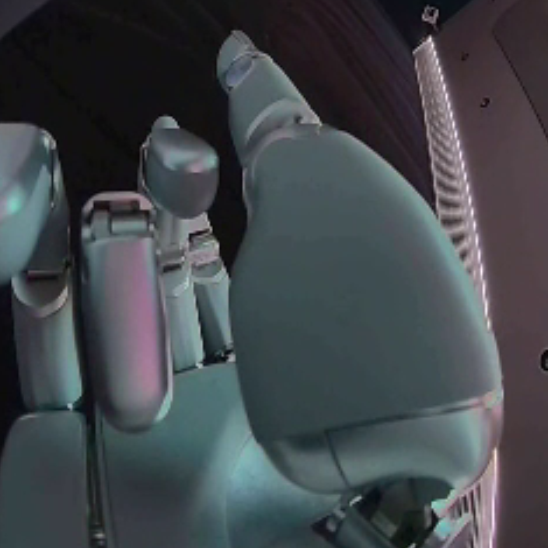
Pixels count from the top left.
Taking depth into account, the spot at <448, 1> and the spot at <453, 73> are 0.76 m apart.
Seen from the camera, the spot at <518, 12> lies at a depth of 1.68 m.
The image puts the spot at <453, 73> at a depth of 2.18 m.
